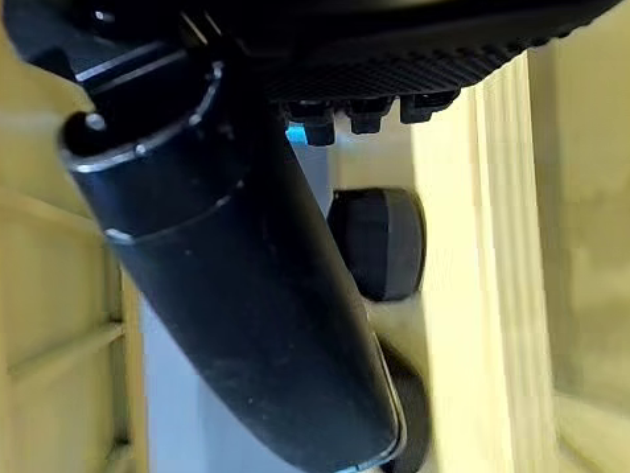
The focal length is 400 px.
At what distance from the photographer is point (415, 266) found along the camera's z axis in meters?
0.412

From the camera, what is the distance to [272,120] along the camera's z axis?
6.1 cm

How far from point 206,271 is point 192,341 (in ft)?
0.053

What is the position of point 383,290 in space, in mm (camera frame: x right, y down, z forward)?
(74, 57, 423)

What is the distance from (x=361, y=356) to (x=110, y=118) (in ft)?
0.200

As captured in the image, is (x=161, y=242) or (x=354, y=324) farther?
(x=354, y=324)

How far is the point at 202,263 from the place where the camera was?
0.200ft

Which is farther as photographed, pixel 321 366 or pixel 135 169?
pixel 321 366

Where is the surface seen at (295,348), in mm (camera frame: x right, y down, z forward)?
(-4, 20, 73)

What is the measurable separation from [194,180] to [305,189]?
21 millimetres

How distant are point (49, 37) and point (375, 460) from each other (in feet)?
0.330

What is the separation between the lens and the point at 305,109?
0.096m

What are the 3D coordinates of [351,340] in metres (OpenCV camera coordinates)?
(0.007, 0.020, 0.078)

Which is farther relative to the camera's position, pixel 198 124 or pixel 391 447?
pixel 391 447

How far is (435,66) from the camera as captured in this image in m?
0.069

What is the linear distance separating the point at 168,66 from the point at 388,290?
38.5 centimetres

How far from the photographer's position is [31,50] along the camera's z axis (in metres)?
0.054

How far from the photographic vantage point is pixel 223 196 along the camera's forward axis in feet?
0.187

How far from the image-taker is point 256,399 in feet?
0.256

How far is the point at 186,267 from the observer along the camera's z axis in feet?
0.201

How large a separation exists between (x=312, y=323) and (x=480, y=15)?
0.055m
